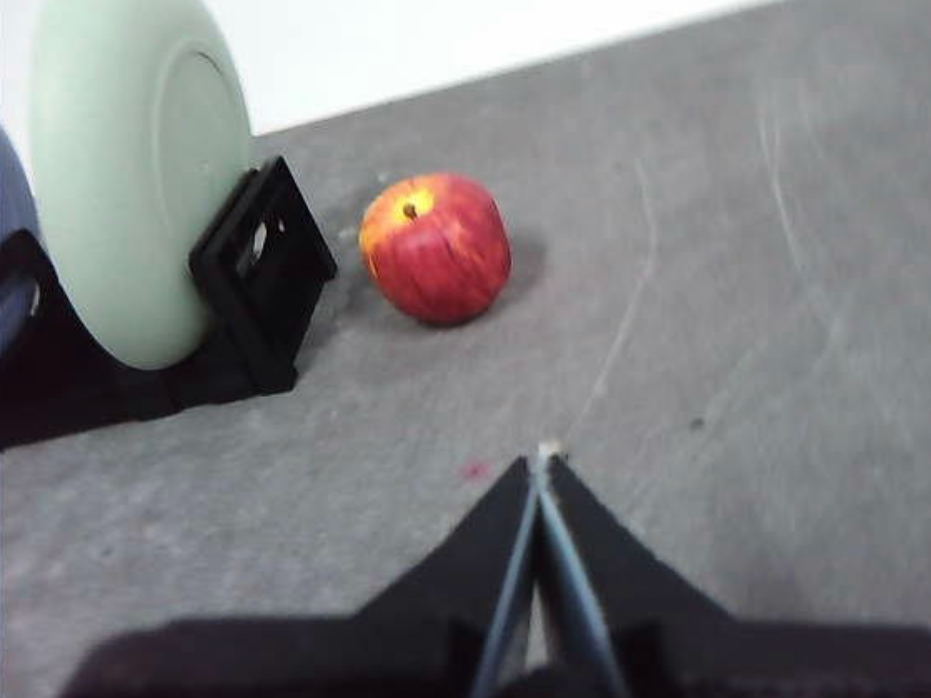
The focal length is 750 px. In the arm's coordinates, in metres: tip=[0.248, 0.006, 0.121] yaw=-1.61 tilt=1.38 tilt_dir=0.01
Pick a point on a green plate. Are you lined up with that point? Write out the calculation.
Green plate: at (137, 149)
Spot straight below the gripper: below the image
Error right in the image: about -0.160 m
Error up in the image: about 0.194 m
Image right, in the arm's axes = (cos(yaw), sin(yaw)) = (cos(-1.61), sin(-1.61)) = (-0.039, -0.999)
Image up, in the arm's axes = (-sin(yaw), cos(yaw)) = (0.999, -0.039)
Move = error right * image right + error up * image up = -0.160 * (-0.039, -0.999) + 0.194 * (0.999, -0.039) = (0.200, 0.152) m
Goal = tip + move = (0.248, 0.006) + (0.200, 0.152) = (0.448, 0.158) m
Length of the move = sqrt(0.200^2 + 0.152^2) = 0.251 m
Lined up (within 0.02 m)? 0.251 >= 0.02, so no
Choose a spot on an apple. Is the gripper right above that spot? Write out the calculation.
Apple: at (437, 247)
Spot straight below the gripper: below the image
Error right in the image: about -0.060 m
Error up in the image: about 0.212 m
Image right, in the arm's axes = (cos(yaw), sin(yaw)) = (cos(-1.61), sin(-1.61)) = (-0.039, -0.999)
Image up, in the arm's axes = (-sin(yaw), cos(yaw)) = (0.999, -0.039)
Move = error right * image right + error up * image up = -0.060 * (-0.039, -0.999) + 0.212 * (0.999, -0.039) = (0.214, 0.052) m
Goal = tip + move = (0.248, 0.006) + (0.214, 0.052) = (0.462, 0.058) m
Length of the move = sqrt(0.214^2 + 0.052^2) = 0.220 m
Lined up (within 0.02 m)? 0.220 >= 0.02, so no
